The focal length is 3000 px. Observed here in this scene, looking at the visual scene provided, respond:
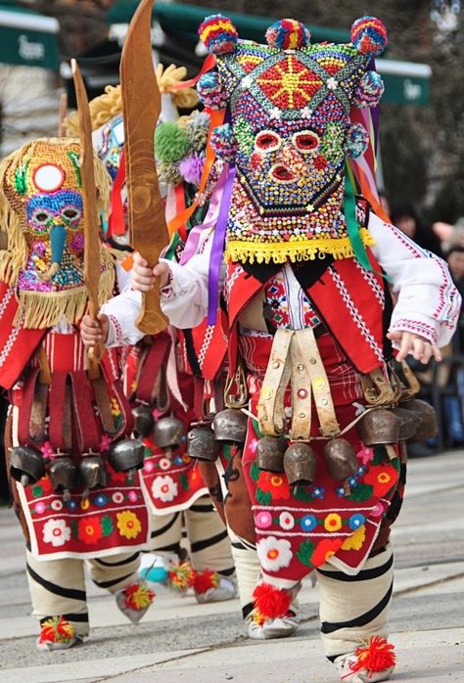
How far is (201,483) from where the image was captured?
1249 cm

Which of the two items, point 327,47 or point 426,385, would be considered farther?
point 426,385

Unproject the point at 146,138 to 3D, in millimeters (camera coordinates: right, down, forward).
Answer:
(-220, -523, 7715)

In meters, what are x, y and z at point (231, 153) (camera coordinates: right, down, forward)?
(0.00, -0.54, 8.63)

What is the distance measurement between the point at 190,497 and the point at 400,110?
2361 cm

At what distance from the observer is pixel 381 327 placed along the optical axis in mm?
8445

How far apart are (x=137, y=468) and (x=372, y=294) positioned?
8.38 feet

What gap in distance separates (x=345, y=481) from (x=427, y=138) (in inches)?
1140

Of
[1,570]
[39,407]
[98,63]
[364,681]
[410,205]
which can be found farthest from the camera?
[410,205]

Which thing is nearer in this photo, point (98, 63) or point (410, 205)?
point (98, 63)

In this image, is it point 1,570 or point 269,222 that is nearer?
point 269,222

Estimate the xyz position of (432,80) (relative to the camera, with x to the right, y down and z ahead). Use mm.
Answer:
(2423, -3157, 36281)

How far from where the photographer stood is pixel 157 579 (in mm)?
12789

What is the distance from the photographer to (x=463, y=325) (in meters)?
24.0

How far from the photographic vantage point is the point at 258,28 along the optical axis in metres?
20.4

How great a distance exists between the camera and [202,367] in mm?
9852

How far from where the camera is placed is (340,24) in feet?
108

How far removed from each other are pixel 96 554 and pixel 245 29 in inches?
392

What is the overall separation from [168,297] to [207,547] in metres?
4.27

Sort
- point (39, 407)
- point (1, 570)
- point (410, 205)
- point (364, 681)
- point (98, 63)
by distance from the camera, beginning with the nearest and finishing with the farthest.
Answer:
1. point (364, 681)
2. point (39, 407)
3. point (1, 570)
4. point (98, 63)
5. point (410, 205)

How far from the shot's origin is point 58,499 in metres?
10.7

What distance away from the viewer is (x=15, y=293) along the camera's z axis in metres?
10.8

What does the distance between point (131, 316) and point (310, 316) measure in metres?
1.00
